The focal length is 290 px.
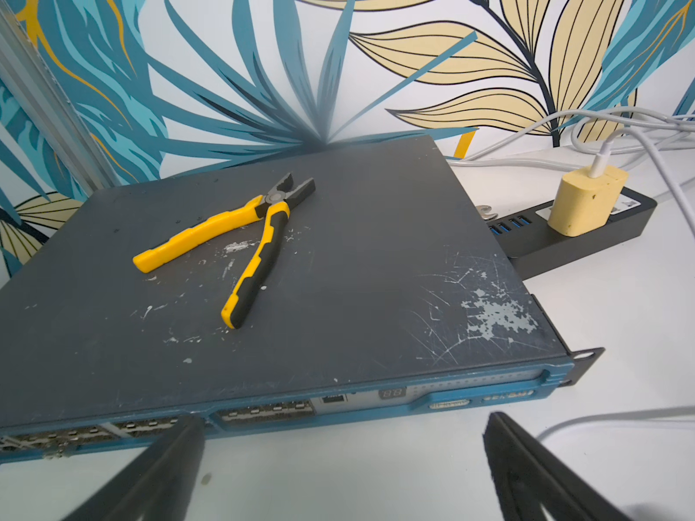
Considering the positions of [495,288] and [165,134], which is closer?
[495,288]

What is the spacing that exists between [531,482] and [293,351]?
13.8 centimetres

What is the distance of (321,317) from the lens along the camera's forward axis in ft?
0.655

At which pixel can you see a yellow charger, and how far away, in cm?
(585, 202), 22.8 cm

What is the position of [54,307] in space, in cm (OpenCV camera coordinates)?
(-24.7, 3.7, 24.1)

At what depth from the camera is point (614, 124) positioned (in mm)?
430

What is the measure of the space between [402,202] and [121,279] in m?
0.261

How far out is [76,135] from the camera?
365 millimetres

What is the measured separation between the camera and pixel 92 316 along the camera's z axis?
0.229 meters

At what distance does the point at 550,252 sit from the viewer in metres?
0.249

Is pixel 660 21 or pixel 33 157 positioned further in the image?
pixel 660 21

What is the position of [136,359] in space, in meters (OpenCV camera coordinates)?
(-0.144, 0.063, 0.197)

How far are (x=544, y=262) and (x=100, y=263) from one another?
0.405 meters

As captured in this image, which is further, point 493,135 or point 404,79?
point 493,135

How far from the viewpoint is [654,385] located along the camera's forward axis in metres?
0.187

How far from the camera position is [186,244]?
0.266m

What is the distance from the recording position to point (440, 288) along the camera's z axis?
20.3cm

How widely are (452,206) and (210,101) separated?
1.077ft
